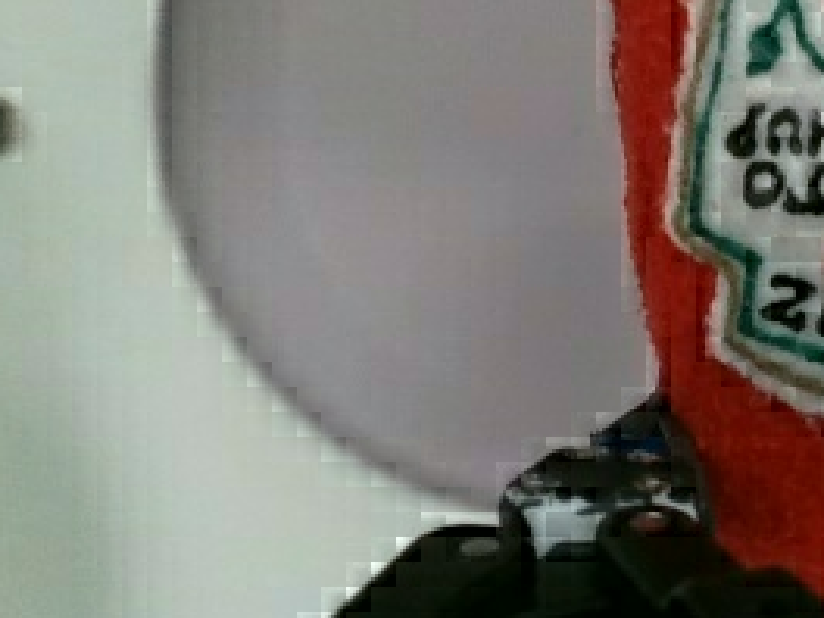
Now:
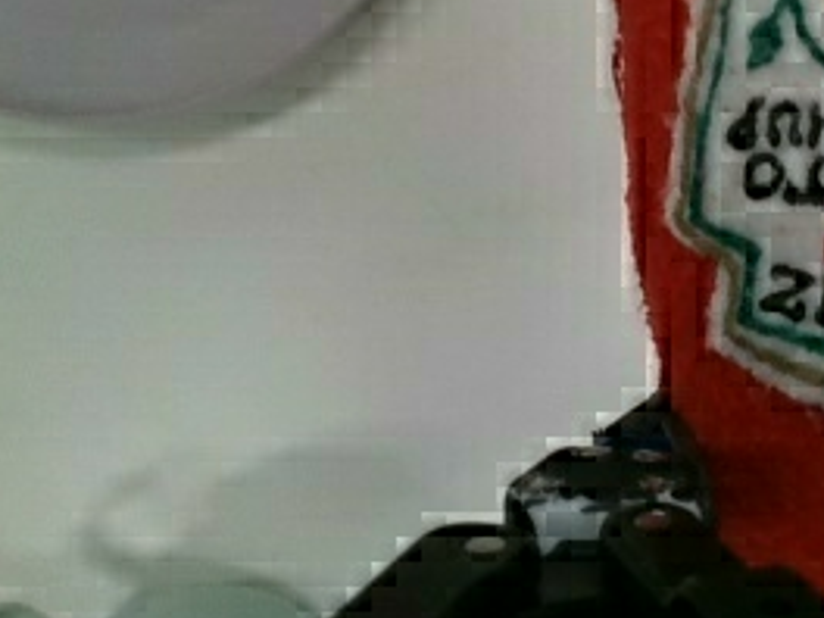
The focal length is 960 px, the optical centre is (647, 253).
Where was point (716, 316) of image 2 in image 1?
moved
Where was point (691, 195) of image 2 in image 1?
moved
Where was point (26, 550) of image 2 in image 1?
out of view
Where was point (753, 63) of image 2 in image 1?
moved
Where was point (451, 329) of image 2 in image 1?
out of view
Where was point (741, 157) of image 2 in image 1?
moved
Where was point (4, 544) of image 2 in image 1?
out of view
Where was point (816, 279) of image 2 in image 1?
moved
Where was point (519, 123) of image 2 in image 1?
out of view
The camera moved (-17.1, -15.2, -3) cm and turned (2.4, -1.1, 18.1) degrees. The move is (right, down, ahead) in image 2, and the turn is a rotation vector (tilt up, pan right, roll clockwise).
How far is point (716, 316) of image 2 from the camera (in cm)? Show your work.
Same point in image 1: it moved, so can't triangulate
Estimated depth ≈ 14.0 cm
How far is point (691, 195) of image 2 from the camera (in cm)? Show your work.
Same point in image 1: it moved, so can't triangulate
Estimated depth ≈ 13.7 cm
